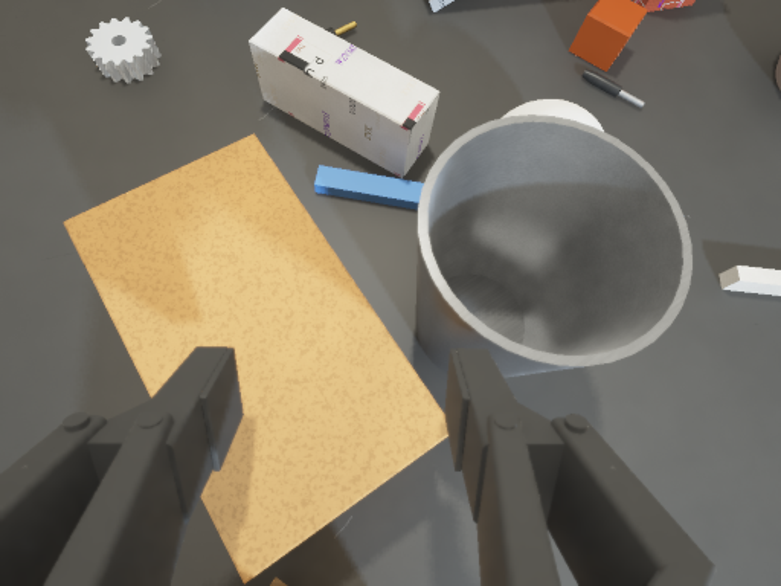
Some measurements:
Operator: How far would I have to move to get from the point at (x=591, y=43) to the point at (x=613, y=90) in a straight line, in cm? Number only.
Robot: 3.5
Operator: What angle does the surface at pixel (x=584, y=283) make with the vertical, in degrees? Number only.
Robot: 7
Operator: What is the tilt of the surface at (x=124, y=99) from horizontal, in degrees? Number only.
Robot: 0
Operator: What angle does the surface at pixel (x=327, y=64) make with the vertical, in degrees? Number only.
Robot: 90
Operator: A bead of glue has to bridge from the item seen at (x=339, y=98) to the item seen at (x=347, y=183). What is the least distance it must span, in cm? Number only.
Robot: 0.6
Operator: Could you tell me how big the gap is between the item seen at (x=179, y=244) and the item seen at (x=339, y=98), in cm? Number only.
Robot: 6.0
